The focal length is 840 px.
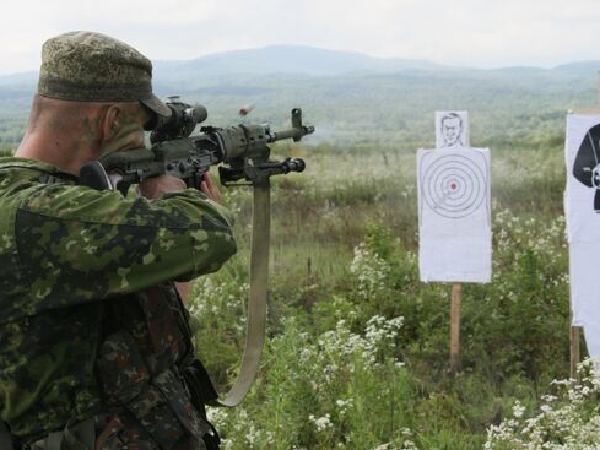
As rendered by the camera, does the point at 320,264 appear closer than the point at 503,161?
Yes

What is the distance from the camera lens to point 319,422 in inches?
132

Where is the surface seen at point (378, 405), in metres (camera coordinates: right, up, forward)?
(0.35, -0.80, 3.75)

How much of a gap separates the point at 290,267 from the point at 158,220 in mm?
5437

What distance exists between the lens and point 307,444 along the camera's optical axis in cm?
384

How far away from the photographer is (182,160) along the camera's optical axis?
7.50ft

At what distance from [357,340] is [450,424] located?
702mm

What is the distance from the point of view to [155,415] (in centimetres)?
207

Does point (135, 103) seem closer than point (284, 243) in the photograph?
Yes

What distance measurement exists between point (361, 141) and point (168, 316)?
1044 inches

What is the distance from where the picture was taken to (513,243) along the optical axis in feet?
22.3

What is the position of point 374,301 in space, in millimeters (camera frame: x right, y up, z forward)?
(535, -544, 6018)

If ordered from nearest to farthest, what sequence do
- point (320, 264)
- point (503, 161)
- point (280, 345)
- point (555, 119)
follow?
1. point (280, 345)
2. point (320, 264)
3. point (503, 161)
4. point (555, 119)

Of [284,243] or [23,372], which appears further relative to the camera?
[284,243]

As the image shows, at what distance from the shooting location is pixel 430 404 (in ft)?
14.5

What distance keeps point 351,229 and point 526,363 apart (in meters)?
3.67

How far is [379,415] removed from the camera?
3.75 meters

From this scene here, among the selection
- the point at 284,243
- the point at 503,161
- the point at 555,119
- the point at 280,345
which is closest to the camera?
the point at 280,345

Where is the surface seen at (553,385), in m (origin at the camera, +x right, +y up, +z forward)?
(1.50, -0.95, 4.95)

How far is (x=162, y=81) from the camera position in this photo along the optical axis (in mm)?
72964

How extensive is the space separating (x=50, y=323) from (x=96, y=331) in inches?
4.3

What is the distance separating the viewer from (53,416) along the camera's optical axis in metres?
1.99

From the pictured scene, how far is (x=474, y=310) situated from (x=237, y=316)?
1641mm
